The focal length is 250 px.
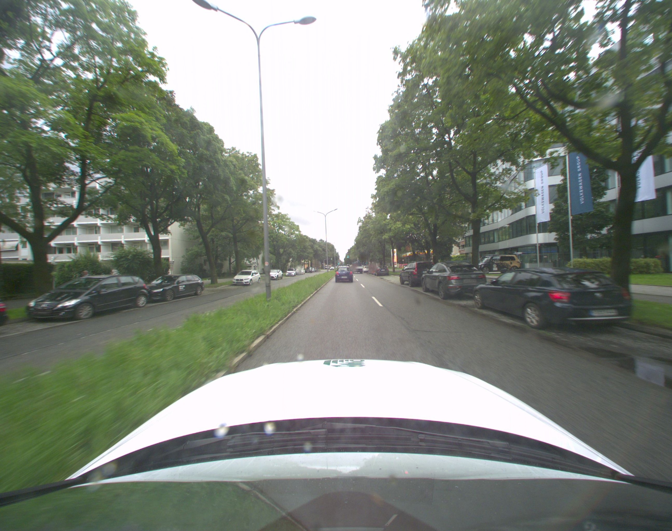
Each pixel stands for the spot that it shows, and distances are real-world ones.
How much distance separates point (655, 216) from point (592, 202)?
4.48m

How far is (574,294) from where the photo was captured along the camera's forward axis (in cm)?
544

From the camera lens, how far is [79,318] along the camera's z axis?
9297 millimetres

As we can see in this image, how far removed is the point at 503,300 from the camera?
7.35m

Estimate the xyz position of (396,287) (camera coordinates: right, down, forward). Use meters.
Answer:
(3.84, 1.59, 17.33)

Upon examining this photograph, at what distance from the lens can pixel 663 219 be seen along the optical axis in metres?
19.7

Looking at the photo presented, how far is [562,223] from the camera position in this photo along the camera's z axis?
76.8 feet

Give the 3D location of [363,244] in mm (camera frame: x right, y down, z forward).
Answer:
(5594, -4671, 60638)

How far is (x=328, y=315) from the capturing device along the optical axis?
7.75 metres

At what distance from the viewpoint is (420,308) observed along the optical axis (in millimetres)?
8986

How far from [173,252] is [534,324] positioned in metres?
42.0

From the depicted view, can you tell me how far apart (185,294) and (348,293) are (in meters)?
10.1

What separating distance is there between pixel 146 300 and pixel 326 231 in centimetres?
2931

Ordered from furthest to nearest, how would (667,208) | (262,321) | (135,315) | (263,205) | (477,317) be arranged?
(667,208) → (135,315) → (263,205) → (477,317) → (262,321)

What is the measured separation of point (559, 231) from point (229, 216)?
108 ft

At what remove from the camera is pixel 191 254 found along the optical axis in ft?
134

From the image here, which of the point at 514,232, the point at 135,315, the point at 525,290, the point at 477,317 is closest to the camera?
the point at 525,290

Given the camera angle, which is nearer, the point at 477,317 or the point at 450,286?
the point at 477,317

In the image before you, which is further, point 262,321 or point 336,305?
point 336,305

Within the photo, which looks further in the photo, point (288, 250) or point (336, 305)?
point (288, 250)

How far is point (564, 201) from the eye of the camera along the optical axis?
22.8 metres

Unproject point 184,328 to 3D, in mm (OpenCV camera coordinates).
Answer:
(-3217, 1306, 5174)

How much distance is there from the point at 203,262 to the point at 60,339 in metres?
41.2
